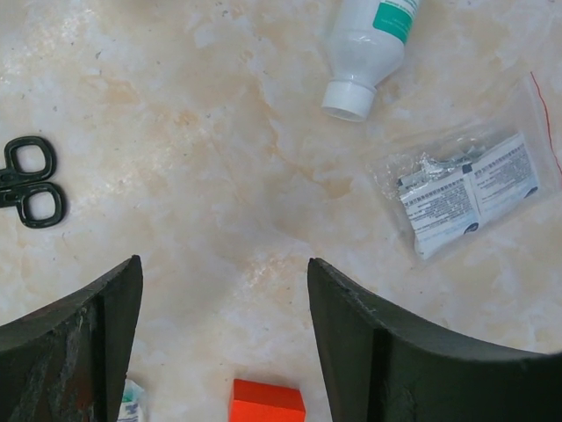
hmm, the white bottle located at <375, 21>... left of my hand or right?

Right

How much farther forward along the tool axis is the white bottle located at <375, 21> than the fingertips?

About 5 in

